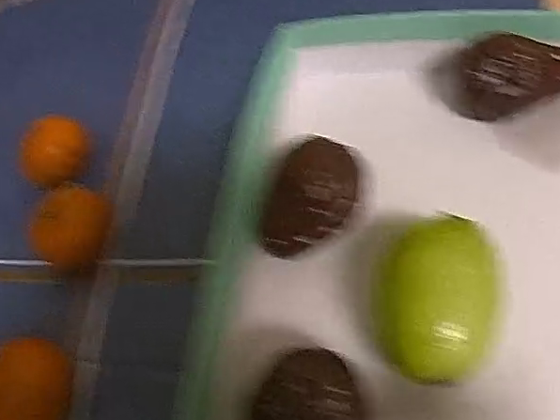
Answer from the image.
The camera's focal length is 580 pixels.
1. Tell me: right or left, which way does the green fruit located at x=438, y=299 have to move to be centred across the width of the photo?
left
2. Which side of the image would the green-rimmed white tray located at x=225, y=231 move toward on its way to the green fruit located at x=438, y=299, the left or the right?
right
3. Is the green fruit located at x=438, y=299 narrow enough for a parallel gripper with a 2.3cm stroke? Return a boolean.
false
4. For moving the green fruit located at x=438, y=299 to the green-rimmed white tray located at x=225, y=231, state the direction in the image: up or down.
up
